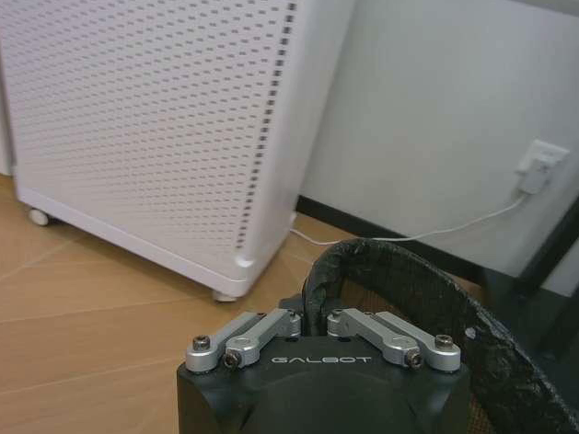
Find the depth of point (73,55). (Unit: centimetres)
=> 60.9 centimetres
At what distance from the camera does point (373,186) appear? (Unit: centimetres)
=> 107.9 centimetres
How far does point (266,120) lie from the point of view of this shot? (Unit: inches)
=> 21.7 inches
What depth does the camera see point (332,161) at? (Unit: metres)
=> 1.091 metres
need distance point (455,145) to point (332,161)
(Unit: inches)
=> 13.3 inches
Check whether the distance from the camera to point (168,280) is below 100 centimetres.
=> Yes
